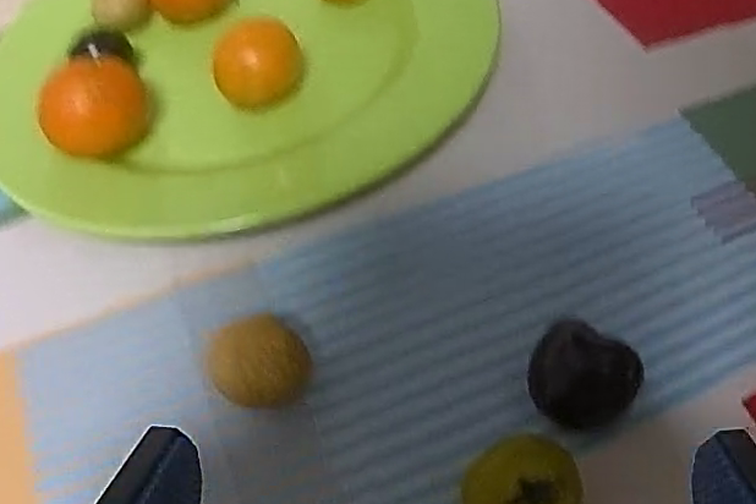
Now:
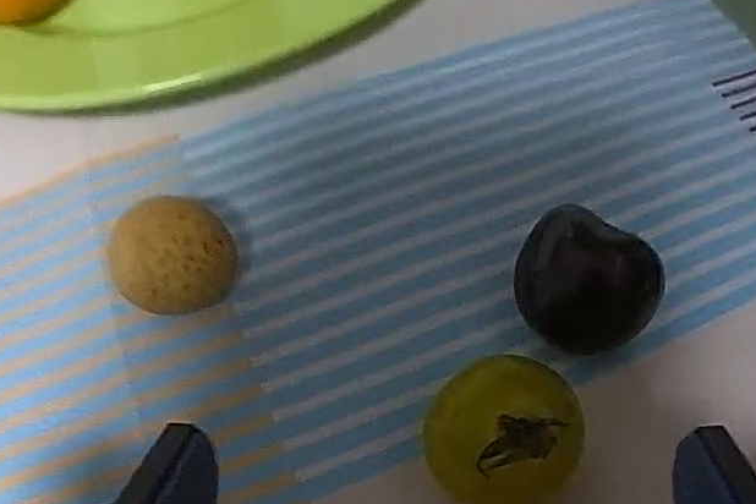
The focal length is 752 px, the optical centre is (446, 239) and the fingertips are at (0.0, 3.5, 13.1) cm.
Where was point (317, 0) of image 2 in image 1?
[361, 145]
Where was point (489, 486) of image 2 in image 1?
out of view
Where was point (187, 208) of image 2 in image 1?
[269, 323]
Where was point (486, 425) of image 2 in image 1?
[508, 486]
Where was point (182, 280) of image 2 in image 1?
[270, 382]
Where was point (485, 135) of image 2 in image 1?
[502, 256]
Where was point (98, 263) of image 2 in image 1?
[194, 366]
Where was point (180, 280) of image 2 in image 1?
[268, 382]
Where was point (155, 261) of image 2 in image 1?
[250, 367]
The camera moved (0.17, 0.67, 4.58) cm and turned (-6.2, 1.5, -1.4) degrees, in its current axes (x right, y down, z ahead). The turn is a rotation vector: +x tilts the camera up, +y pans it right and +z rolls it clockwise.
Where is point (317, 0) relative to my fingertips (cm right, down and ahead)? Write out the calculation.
Same point in image 1: (361, 145)
Lens distortion: too large to triangulate
Depth by eye ≈ 19.4 cm
Right of the camera ≈ -3.5 cm
Down from the camera ≈ -6.5 cm
From the fingertips = (right, down, depth) − fingertips = (-3.5, -6.5, 19.4) − (0.0, 3.5, 13.1) = (-3.5, -10.0, 6.3) cm
Would the fingertips close on that exact spot? no
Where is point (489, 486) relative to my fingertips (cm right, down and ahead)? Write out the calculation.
Same point in image 1: out of view, so can't triangulate
Depth by eye ≈ 12.3 cm
Right of the camera ≈ 0.7 cm
Down from the camera ≈ 4.2 cm
From the fingertips = (right, down, depth) − fingertips = (0.7, 4.2, 12.3) − (0.0, 3.5, 13.1) = (0.7, 0.7, -0.8) cm
Would the fingertips close on that exact spot? yes
